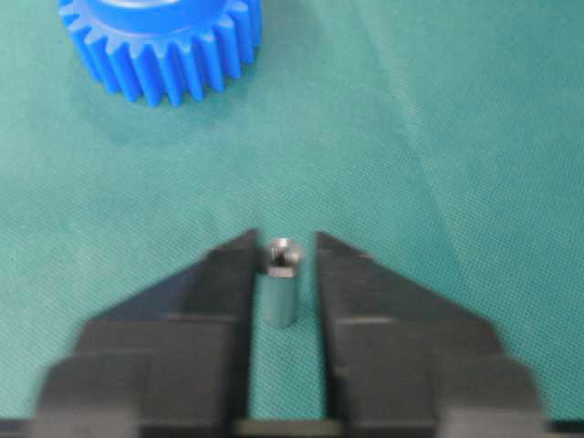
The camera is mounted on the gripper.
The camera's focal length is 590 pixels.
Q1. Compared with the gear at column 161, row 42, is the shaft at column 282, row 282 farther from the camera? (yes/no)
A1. No.

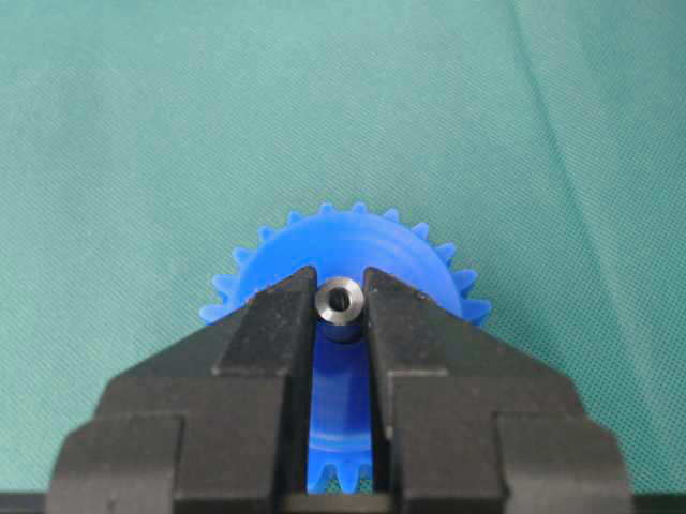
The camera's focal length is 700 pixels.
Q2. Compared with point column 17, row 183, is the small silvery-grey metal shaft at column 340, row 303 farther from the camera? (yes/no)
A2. No.

